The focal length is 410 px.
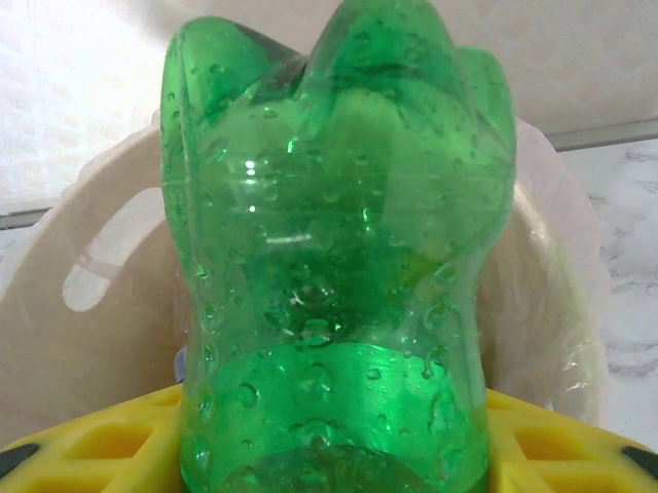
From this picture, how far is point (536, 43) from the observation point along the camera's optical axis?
39.9cm

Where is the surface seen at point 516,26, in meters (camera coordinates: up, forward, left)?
(0.213, 0.381, -0.179)

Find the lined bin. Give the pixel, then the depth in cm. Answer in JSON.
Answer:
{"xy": [98, 309], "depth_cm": 24.6}

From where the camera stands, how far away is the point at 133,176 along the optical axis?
0.761 feet

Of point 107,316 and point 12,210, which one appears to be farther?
point 12,210

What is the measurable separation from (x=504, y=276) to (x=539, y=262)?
0.022 metres

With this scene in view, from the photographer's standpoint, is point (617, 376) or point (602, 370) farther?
point (617, 376)

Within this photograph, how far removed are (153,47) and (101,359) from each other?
30.7 cm

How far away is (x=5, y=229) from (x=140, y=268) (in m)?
0.582

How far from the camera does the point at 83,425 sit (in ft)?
0.231

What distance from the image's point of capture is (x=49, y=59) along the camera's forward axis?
40.8cm

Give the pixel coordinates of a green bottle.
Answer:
(330,257)

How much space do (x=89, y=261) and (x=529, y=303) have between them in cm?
23.3

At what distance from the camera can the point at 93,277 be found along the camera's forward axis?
23.9cm

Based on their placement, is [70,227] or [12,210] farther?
[12,210]

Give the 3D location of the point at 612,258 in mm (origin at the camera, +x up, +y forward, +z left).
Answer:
(-9, 425, -301)

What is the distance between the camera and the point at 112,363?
257mm

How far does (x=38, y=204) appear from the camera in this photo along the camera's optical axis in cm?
66.6

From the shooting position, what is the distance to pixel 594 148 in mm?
483
